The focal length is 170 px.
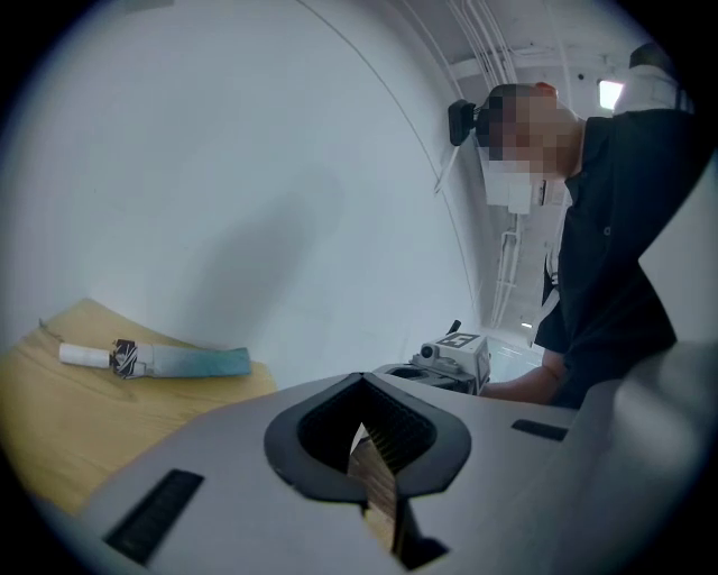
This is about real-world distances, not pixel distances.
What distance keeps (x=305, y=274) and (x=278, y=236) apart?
0.522ft

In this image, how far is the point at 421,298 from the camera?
4.037 feet

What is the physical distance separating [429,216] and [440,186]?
26.6 centimetres

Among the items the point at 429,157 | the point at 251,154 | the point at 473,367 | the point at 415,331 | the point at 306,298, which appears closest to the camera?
the point at 473,367

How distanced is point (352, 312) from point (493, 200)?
2116mm

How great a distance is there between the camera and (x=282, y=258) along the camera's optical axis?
507 millimetres

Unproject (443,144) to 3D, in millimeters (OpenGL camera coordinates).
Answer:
(672, 1147, -1030)

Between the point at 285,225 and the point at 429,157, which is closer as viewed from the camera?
the point at 285,225

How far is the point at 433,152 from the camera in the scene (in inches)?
37.50

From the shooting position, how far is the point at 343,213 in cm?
62.4

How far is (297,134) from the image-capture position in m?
0.425

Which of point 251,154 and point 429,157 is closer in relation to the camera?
point 251,154

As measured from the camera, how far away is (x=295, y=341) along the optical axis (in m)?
0.607

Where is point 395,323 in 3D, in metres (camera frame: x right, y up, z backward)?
(0.232, -0.233, -1.064)

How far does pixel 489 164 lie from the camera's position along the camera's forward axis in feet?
3.994

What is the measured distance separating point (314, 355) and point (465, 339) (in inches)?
24.15

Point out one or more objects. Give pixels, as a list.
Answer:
- umbrella (156, 361)

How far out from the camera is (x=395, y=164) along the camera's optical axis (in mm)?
746
